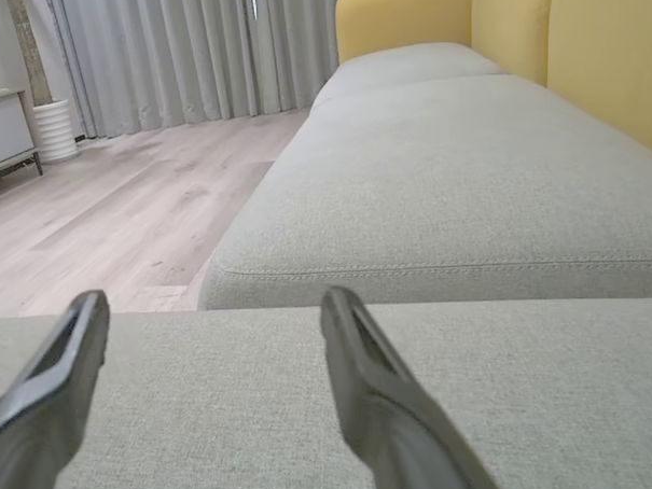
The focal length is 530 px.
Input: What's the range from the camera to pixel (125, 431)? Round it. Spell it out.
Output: twenty-seven centimetres
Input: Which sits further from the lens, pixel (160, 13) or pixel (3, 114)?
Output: pixel (160, 13)
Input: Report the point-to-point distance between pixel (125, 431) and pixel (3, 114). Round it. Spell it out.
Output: two hundred eighty-four centimetres
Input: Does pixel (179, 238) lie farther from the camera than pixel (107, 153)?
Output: nope
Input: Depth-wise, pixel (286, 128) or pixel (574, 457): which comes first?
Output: pixel (574, 457)
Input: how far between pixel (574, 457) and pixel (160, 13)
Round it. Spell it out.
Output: three hundred seventy-nine centimetres
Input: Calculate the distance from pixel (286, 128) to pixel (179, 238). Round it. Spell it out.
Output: one hundred fifty-seven centimetres
